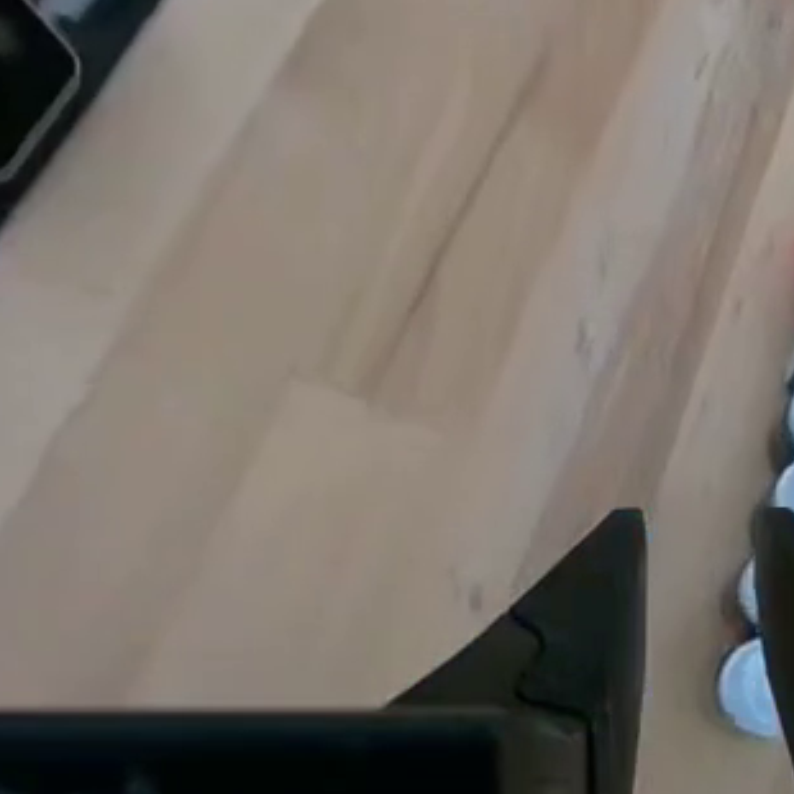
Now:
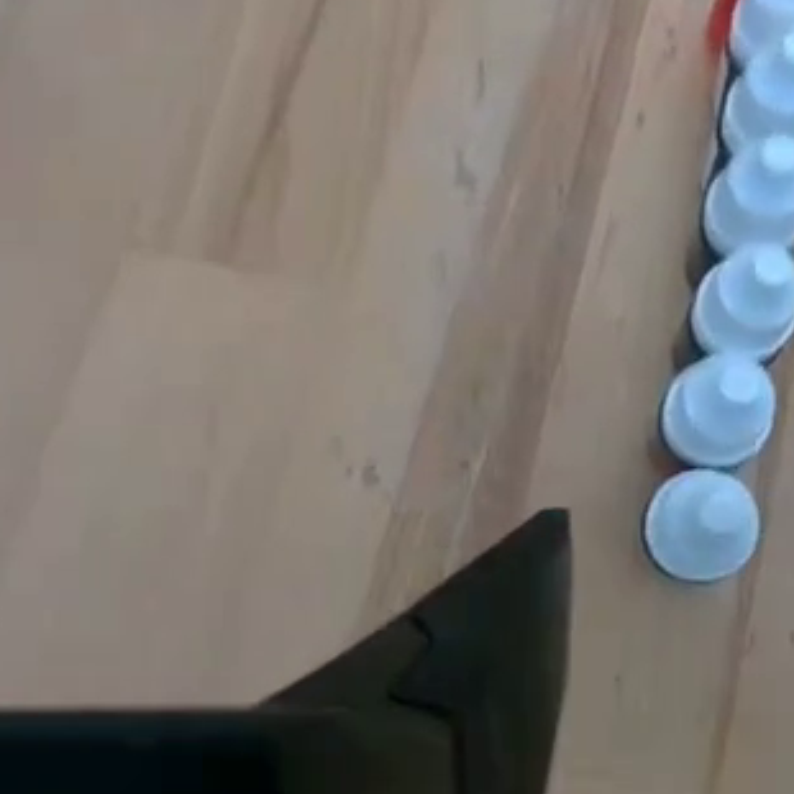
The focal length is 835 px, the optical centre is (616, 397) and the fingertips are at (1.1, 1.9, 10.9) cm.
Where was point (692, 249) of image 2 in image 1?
[775, 434]
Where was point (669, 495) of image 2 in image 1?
[742, 659]
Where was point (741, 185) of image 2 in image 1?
out of view
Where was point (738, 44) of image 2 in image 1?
out of view
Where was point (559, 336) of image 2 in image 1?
[653, 496]
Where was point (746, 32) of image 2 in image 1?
out of view
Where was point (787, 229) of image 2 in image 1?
out of view
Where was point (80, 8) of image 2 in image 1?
[283, 173]
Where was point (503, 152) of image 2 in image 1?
[619, 324]
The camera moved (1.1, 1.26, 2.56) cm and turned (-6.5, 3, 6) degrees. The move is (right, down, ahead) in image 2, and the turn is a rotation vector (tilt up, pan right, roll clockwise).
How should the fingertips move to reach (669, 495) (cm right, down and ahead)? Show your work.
Match in image 1: (742, 659)
Lens distortion: small
Without the rotation = (742, 659) rotated by (6.5, -3, -6) degrees = (716, 545)
Parallax in y = 545 − 495 = 50 px
Pixels from centre = 545 − 397 = 148 px
Depth = (focal length × move down − pixels from centre × move ahead) ÷ parallax = (835 × 1.26 − 148 × 2.56) ÷ 50 = (1052.1 − 378.88) ÷ 50 = 673.22 ÷ 50 = 13.5 cm
Right of the camera = (x − centre x) × depth ÷ focal length = (669 − 616) × 13.5 ÷ 835 = 0.9 cm
Down from the camera = (y − centre y) × depth ÷ focal length = (495 − 397) × 13.5 ÷ 835 = 1.6 cm
Offset = (right, down, depth) − fingertips = (0.9, 1.6, 13.5) − (1.1, 1.9, 10.9) = (-0.2, -0.3, 2.6) cm
Between the fingers? no
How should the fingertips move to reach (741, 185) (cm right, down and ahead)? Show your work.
Match in image 1: out of view, so can't triangulate
Depth ≈ 13.5 cm
Right of the camera = (x − centre x) × depth ÷ focal length = (741 − 616) × 13.5 ÷ 835 = 2.0 cm
Down from the camera = (y − centre y) × depth ÷ focal length = (185 − 397) × 13.5 ÷ 835 = -3.4 cm
Offset = (right, down, depth) − fingertips = (2.0, -3.4, 13.5) − (1.1, 1.9, 10.9) = (0.9, -5.3, 2.6) cm
Between the fingers? no
